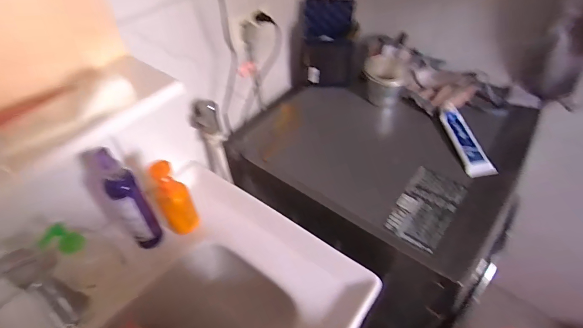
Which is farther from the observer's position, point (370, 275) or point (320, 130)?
point (320, 130)

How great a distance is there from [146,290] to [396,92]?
680 millimetres

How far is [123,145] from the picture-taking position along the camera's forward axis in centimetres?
59.6

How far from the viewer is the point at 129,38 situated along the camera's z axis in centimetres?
56.0

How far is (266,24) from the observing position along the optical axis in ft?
2.251

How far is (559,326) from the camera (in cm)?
115.9

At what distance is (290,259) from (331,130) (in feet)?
1.152

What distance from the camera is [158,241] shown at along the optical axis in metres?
0.622

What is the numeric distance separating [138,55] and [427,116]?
24.50 inches

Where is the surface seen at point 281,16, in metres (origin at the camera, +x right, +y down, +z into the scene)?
(-0.024, -0.345, 0.766)

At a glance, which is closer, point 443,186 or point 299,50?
point 443,186

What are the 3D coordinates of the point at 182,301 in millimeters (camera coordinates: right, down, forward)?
(-210, 264, 626)

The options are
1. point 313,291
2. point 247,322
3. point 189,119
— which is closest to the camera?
point 313,291

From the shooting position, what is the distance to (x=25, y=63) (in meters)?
0.416

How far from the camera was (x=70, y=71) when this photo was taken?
1.480 feet

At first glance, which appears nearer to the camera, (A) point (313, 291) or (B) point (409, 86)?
(A) point (313, 291)

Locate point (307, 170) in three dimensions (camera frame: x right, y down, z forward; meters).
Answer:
(0.037, 0.016, 0.779)

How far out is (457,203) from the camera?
0.614 metres

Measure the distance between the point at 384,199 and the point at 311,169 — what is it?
208 millimetres

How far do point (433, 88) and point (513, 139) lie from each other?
22.1 centimetres

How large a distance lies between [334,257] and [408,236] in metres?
0.134

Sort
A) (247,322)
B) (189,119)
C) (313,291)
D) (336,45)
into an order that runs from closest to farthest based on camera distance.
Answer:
(313,291)
(247,322)
(189,119)
(336,45)

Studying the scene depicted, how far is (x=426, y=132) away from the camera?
29.38 inches
